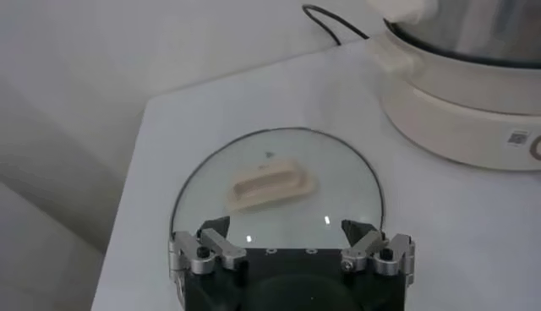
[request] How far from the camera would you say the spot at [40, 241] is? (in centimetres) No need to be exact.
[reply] 55 cm
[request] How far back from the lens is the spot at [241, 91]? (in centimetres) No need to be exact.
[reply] 57 cm
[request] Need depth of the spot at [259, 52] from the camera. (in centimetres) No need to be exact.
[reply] 60 cm
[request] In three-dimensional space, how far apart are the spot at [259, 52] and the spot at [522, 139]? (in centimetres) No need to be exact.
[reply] 47 cm
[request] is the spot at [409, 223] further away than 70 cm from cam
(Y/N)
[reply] N
